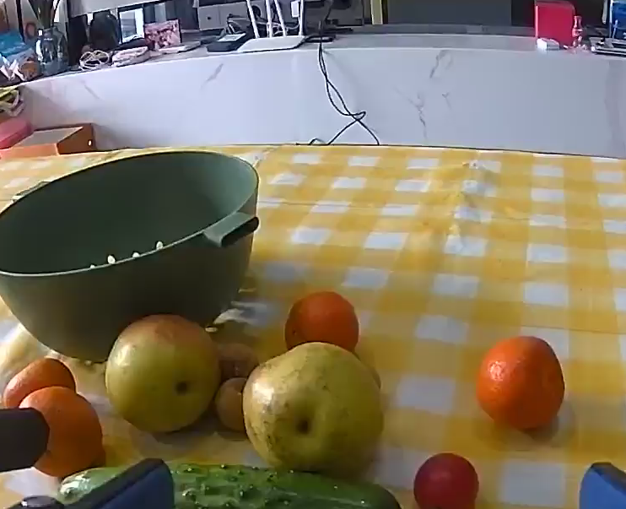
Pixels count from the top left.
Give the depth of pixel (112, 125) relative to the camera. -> 2.17 meters
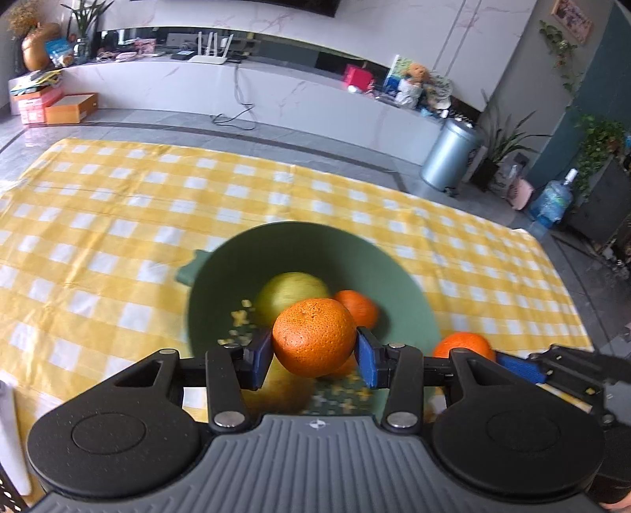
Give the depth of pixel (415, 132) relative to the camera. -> 1.58 meters
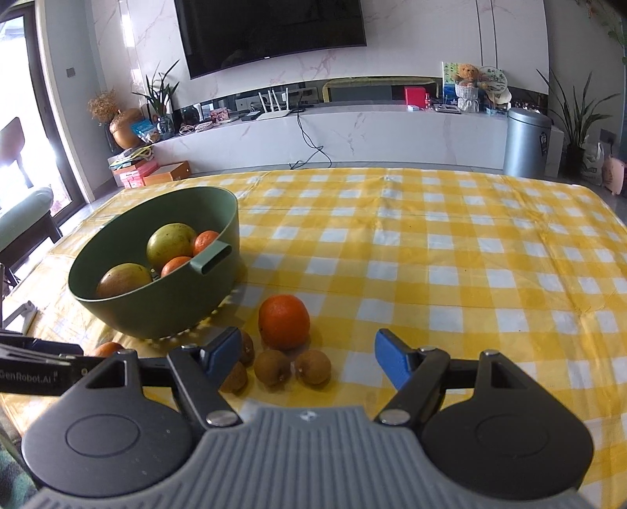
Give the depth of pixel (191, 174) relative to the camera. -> 1.98 meters
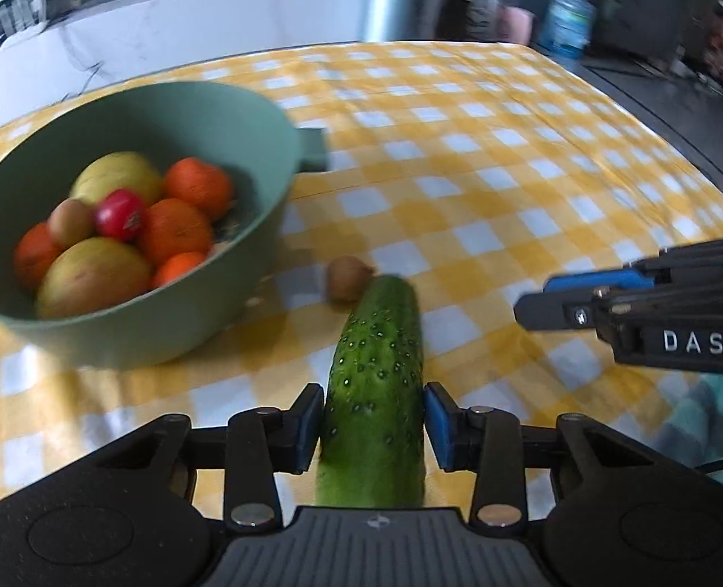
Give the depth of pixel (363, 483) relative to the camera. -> 0.11 meters
